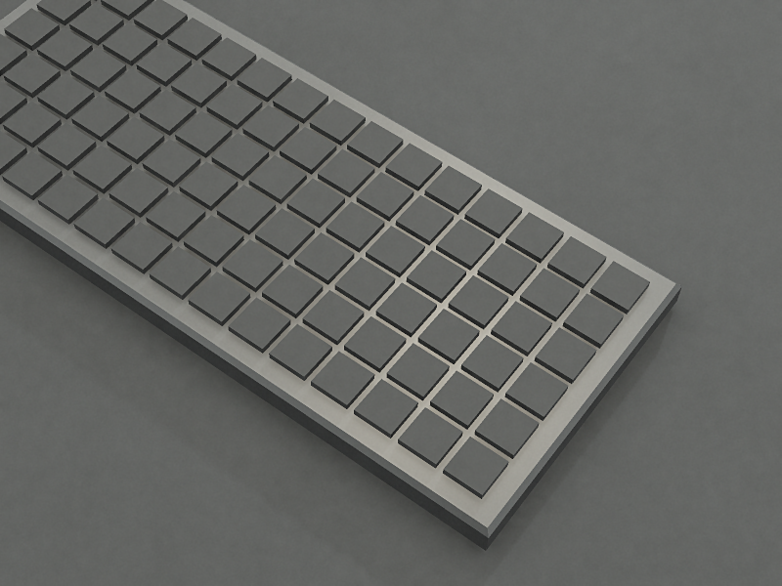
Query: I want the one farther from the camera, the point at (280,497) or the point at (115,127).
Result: the point at (115,127)
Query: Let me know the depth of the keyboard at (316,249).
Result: around 52.2 cm
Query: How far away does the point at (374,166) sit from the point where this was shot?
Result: around 55.0 cm
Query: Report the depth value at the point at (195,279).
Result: around 51.2 cm
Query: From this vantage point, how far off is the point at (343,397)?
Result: around 48.6 cm
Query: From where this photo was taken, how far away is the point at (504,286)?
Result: around 51.5 cm
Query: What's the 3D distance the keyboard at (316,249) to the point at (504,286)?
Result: around 7.2 cm
